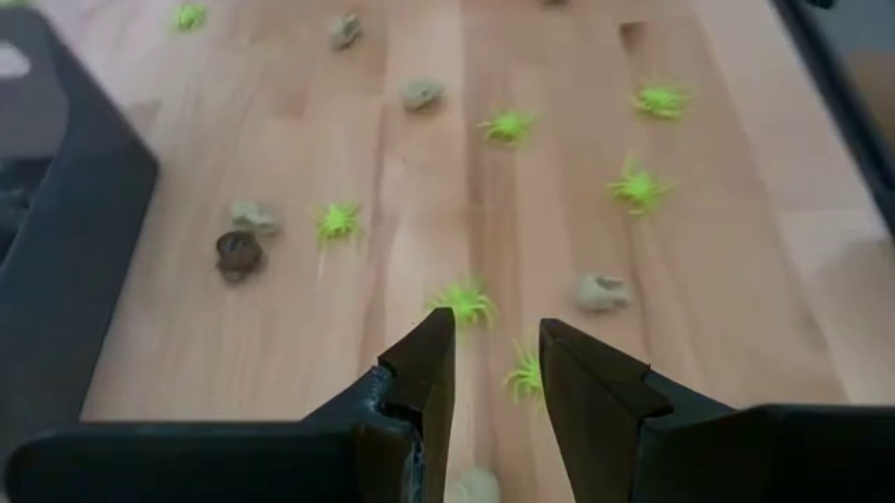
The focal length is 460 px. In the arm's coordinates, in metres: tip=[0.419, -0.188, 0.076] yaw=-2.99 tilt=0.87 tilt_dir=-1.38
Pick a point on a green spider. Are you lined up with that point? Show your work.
Green spider: pixel (638, 189)
Where the gripper would land if lowered straight down: (485, 406)
Gap right in the image ≈ 0.076 m
Gap up in the image ≈ 0.098 m
Image right, in the arm's axes = (cos(yaw), sin(yaw)) = (cos(-2.99), sin(-2.99)) = (-0.989, -0.151)
Image up, in the arm's axes = (-sin(yaw), cos(yaw)) = (0.151, -0.989)
Move = gap right × image right + gap up × image up = 0.076 × (-0.989, -0.151) + 0.098 × (0.151, -0.989) = (-0.060, -0.108) m
Target = tip + move = (0.419, -0.188) + (-0.060, -0.108) = (0.359, -0.296) m
Length of the move = √((-0.060)² + (-0.108)²) = 0.124 m
Lined up (within 0.02 m)? 0.124 ≥ 0.02, so no
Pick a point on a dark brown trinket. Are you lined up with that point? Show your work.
Dark brown trinket: pixel (241, 253)
Where the gripper would land if lowered straight down: (485, 406)
Gap right in the image ≈ -0.109 m
Gap up in the image ≈ 0.066 m
Image right, in the arm's axes = (cos(yaw), sin(yaw)) = (cos(-2.99), sin(-2.99)) = (-0.989, -0.151)
Image up, in the arm's axes = (-sin(yaw), cos(yaw)) = (0.151, -0.989)
Move = gap right × image right + gap up × image up = -0.109 × (-0.989, -0.151) + 0.066 × (0.151, -0.989) = (0.118, -0.049) m
Target = tip + move = (0.419, -0.188) + (0.118, -0.049) = (0.537, -0.237) m
Length of the move = √(0.118² + (-0.049)²) = 0.128 m
Lined up (within 0.02 m)? 0.128 ≥ 0.02, so no
